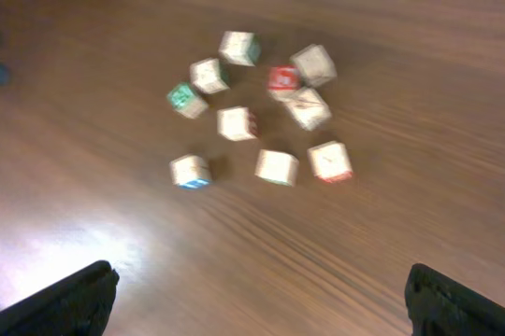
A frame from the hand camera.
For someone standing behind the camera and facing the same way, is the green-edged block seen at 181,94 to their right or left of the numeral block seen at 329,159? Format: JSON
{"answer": "left"}
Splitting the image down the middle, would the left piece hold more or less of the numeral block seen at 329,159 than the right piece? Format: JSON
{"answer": "less"}
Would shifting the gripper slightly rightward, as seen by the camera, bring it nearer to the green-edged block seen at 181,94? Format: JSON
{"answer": "no"}
